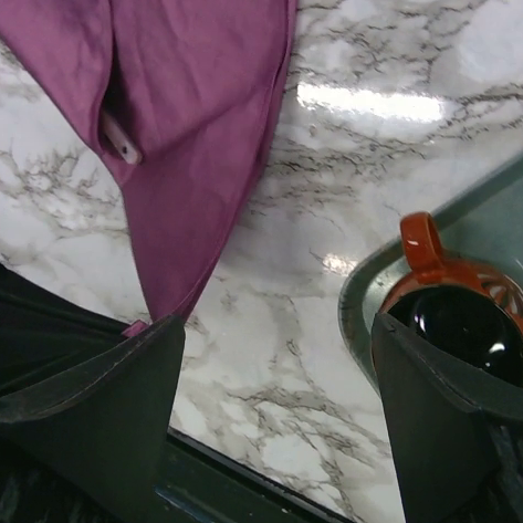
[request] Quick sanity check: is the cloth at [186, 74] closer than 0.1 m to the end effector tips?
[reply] No.
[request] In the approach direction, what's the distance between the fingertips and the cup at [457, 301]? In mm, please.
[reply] 37 mm.
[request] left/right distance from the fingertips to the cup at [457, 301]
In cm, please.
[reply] Right by 8.3 cm.
